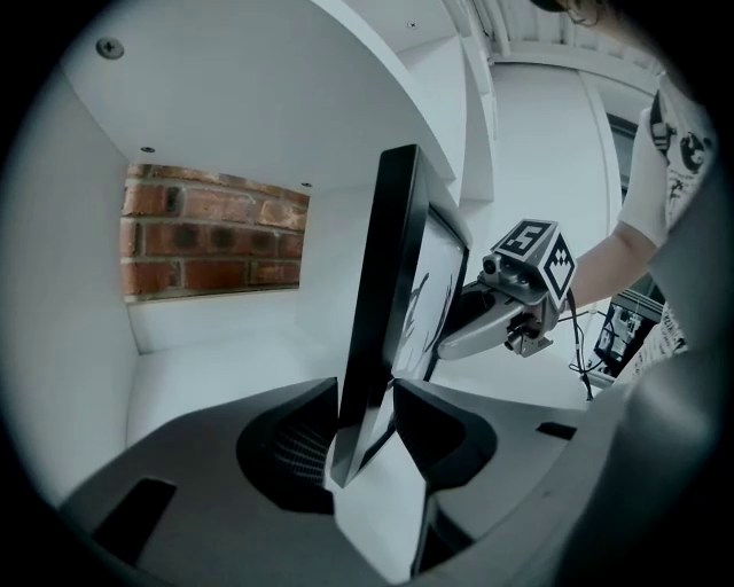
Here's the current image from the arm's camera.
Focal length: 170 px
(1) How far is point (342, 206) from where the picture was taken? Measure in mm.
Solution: 216 millimeters
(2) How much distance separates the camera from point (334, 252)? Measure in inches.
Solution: 9.1 inches
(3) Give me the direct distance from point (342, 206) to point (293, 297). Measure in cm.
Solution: 18.3 centimeters
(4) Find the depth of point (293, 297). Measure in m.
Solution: 0.304 meters
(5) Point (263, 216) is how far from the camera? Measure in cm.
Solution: 28.7 centimeters
